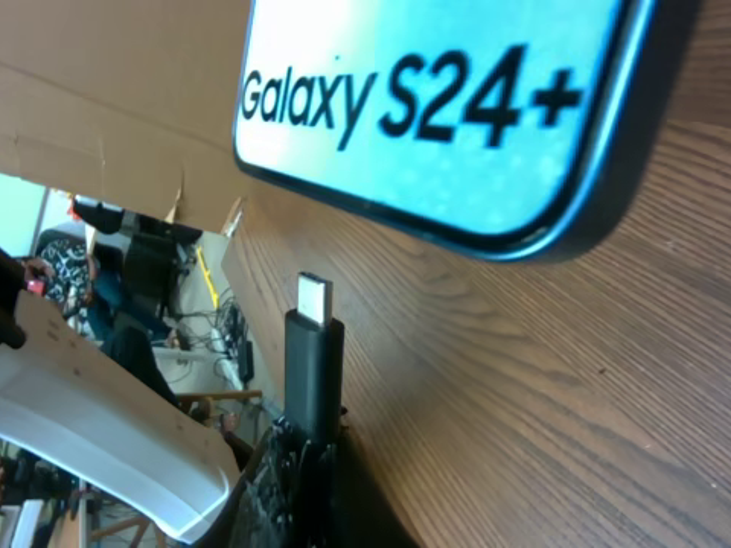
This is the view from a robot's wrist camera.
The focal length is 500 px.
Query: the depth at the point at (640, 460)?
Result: 29.0cm
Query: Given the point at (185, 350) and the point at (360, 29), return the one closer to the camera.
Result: The point at (360, 29)
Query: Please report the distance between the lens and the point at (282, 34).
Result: 7.8cm
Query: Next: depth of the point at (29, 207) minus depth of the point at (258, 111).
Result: 305.0cm
